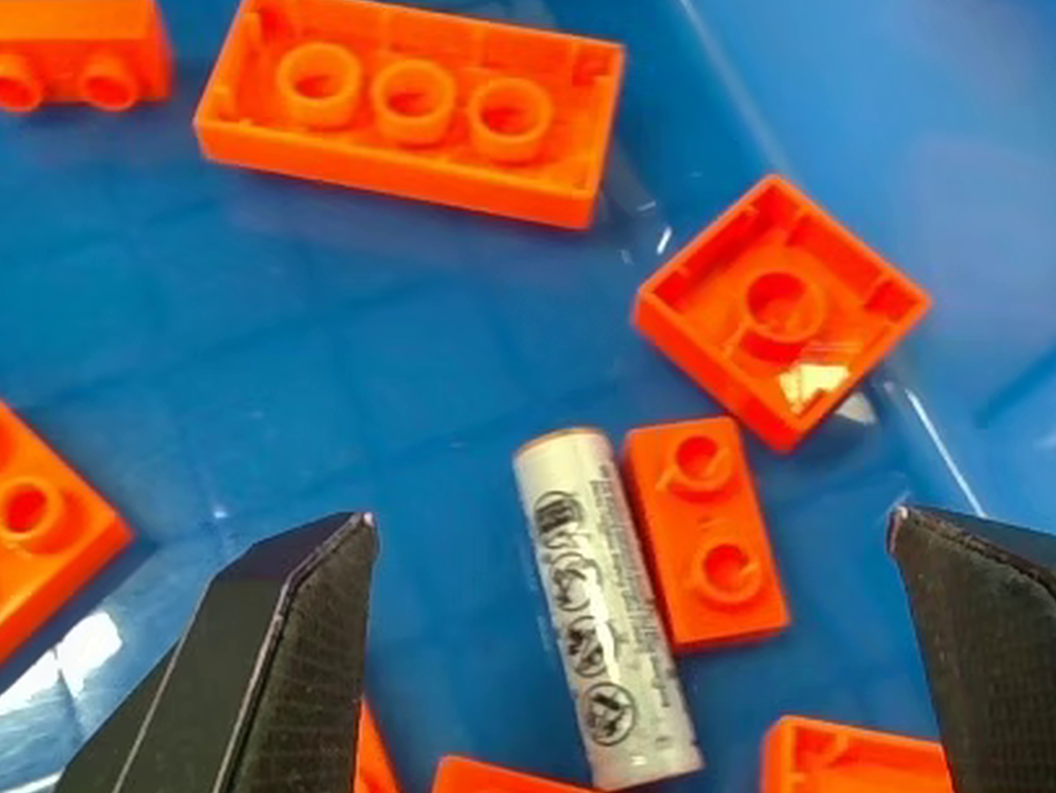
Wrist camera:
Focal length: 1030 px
Looking at this picture, how long is the white AAA battery located at (612, 646) in inches?
=> 1.9 inches.
How wide is the white AAA battery located at (612, 646) where the fingers would close on it in inches?
=> 0.6 inches.
